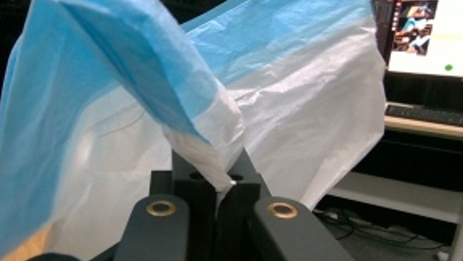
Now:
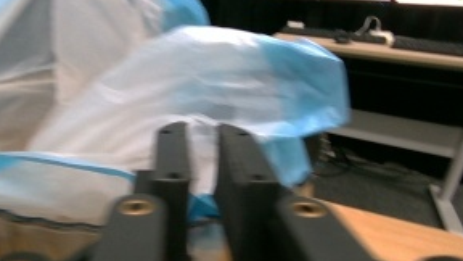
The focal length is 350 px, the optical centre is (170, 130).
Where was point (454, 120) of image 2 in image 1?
[455, 185]
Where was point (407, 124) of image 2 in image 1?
[408, 189]
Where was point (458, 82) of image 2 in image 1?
[456, 148]
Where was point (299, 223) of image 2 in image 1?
on the gripper
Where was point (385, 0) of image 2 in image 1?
hidden
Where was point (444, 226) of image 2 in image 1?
out of view
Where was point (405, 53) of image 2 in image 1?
[400, 121]
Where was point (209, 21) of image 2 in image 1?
hidden
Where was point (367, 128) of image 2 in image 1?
[368, 191]
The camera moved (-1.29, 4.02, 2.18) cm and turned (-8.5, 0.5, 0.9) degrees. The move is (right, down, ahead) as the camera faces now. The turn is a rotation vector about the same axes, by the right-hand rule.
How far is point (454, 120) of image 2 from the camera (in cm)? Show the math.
Same point in image 1: (455, 185)
Lens distortion: small
Without the rotation = (455, 185) rotated by (8.5, -0.5, -0.9) degrees = (447, 128)
Disparity in y = 128 − 120 = 8 px, too small to triangulate
Depth by eye ≈ 159.5 cm
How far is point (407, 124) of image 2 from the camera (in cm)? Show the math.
Same point in image 1: (408, 189)
Lens distortion: small
Without the rotation = (408, 189) rotated by (8.5, -0.5, -0.9) degrees = (401, 133)
Disparity in y = 133 − 124 = 9 px, too small to triangulate
Depth by eye ≈ 161.6 cm
